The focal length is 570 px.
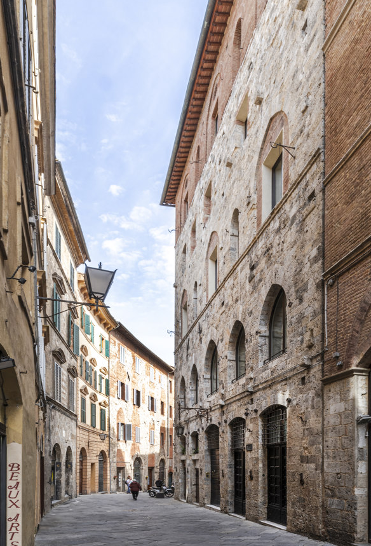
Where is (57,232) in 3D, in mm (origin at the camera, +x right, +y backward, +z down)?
(-5123, -23300, -1612)

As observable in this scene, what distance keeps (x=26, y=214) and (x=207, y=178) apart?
49.6ft

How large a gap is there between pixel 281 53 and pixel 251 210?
3.86 metres

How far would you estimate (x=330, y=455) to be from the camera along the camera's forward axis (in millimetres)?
9263

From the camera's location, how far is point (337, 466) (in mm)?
8974

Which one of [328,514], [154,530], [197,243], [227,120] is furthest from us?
[197,243]

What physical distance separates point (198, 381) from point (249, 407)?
6840 mm

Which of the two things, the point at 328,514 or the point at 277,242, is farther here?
the point at 277,242

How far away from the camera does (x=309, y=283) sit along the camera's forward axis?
1075cm

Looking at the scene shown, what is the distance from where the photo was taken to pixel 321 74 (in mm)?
11132

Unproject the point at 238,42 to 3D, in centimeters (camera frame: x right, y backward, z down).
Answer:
(176, -1906, -757)

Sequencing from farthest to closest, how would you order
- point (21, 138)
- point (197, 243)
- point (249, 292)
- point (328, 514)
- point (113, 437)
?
point (113, 437)
point (197, 243)
point (249, 292)
point (328, 514)
point (21, 138)

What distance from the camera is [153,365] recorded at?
149 feet

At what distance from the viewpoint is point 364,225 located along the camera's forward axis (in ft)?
28.8

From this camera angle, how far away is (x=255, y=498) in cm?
1286

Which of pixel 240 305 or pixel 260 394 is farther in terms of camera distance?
pixel 240 305

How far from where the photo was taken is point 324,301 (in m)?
10.0

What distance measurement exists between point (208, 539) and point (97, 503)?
12.9 m

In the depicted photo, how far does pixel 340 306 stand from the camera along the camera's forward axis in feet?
30.9

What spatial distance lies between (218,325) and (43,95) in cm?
845

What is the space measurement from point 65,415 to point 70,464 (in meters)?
2.75

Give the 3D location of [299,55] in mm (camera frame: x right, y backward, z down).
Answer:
(2470, -12428, -4680)
